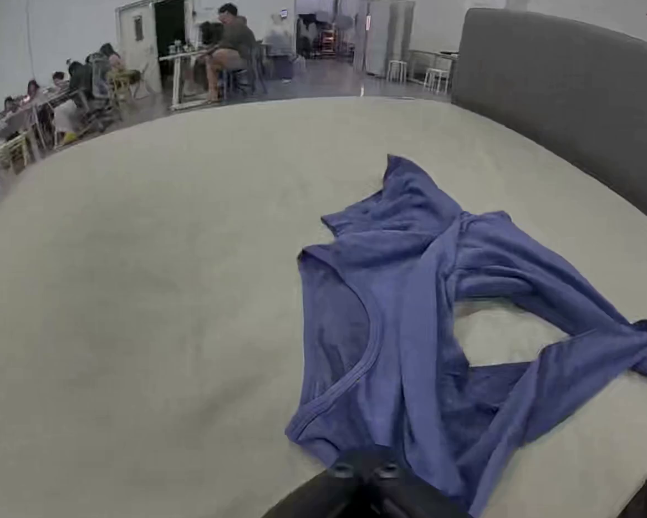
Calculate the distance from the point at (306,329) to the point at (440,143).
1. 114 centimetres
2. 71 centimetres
2
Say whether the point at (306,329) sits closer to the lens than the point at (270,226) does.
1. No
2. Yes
2
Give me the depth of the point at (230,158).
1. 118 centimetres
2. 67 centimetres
2
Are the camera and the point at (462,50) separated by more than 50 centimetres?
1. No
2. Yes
2
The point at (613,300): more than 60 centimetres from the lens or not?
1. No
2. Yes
1
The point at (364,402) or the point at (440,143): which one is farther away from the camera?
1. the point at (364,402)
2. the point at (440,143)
2
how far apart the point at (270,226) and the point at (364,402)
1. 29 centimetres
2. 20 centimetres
1
